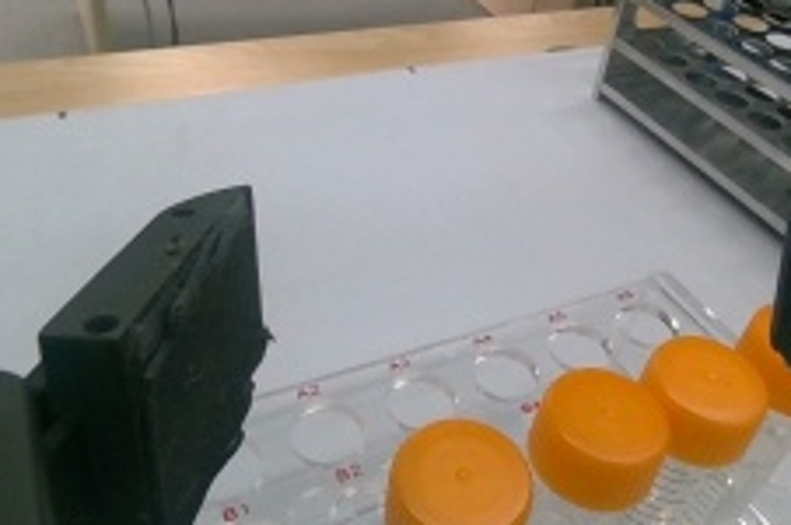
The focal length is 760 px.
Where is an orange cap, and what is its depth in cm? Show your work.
Position in the image: (460, 498)
Endpoints: (386, 502), (530, 502)
Size in pixels = 530 − 386 = 144 px
Real size ≈ 2.0 cm
Depth = focal length × real size ÷ size in pixels = 760 × 2.0 ÷ 144 = 10.6 cm
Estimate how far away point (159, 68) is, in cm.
47.1
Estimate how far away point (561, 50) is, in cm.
56.8
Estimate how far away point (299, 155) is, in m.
0.383
